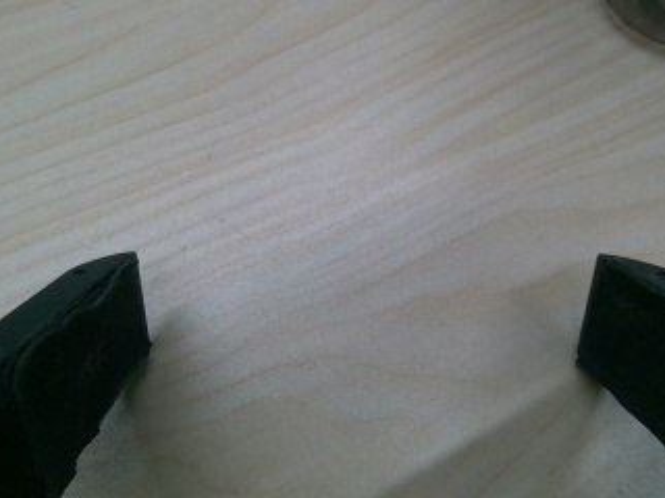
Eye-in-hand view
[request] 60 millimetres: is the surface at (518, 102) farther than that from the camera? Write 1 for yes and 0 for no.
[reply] 1
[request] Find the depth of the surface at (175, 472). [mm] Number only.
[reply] 89
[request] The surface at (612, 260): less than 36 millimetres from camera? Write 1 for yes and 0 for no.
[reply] 0
